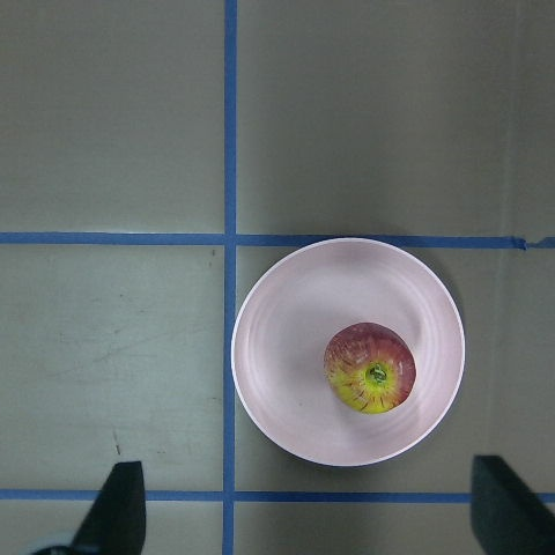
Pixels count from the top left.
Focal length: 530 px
With the least rotation, the arm should get the red apple off the edge of the image. Should the camera yaw left or right?
Answer:
left
For someone behind the camera facing the same way, is the red apple on their right-hand side?
Answer:
yes
